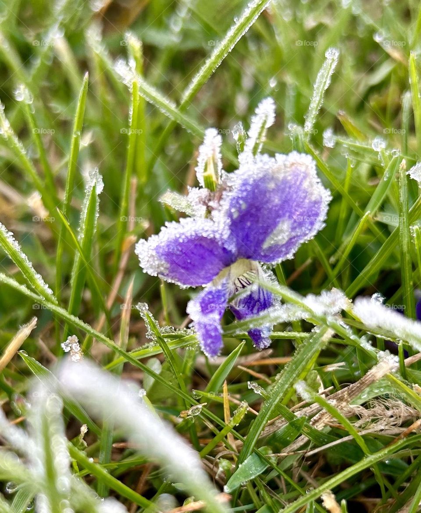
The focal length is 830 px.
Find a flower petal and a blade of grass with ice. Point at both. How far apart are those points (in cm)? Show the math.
Flower petal: pixel (275, 206), depth ~ 7.4 cm
Blade of grass with ice: pixel (70, 177), depth ~ 9.1 cm
Offset in the image plane ~ 2.1 cm
Depth offset = 9.1 - 7.4 = 1.7 cm
Distance = sqrt(offset in the image plane**2 + depth offset**2) = sqrt(2.1**2 + 1.7**2) = 2.7 cm
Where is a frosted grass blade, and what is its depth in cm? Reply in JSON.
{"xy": [320, 88], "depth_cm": 8.8}
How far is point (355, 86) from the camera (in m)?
0.117
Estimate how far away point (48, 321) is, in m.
0.100
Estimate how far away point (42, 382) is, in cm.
8.1
